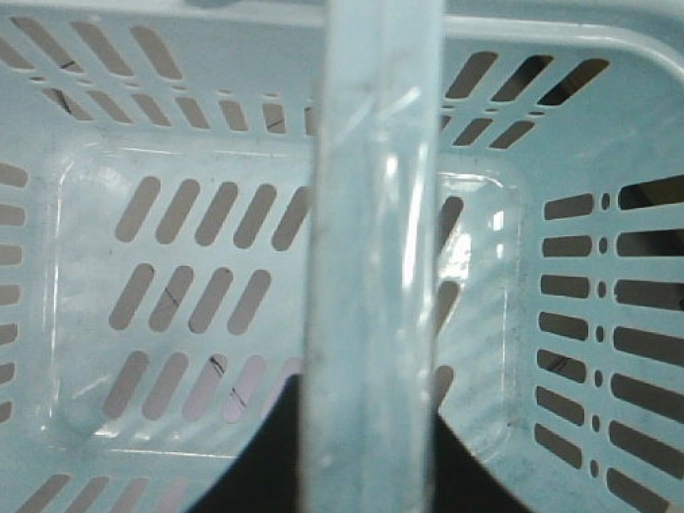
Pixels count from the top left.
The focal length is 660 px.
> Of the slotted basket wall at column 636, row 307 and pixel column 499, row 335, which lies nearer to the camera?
It looks like the slotted basket wall at column 636, row 307 is nearer.
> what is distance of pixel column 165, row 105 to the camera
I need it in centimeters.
Approximately 26.1 centimeters.
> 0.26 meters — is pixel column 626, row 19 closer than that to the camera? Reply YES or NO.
YES
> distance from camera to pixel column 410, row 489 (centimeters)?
About 7.3 centimeters from the camera.
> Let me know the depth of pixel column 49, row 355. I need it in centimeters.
Close to 30.9 centimeters.
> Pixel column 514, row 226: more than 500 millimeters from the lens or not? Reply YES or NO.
NO
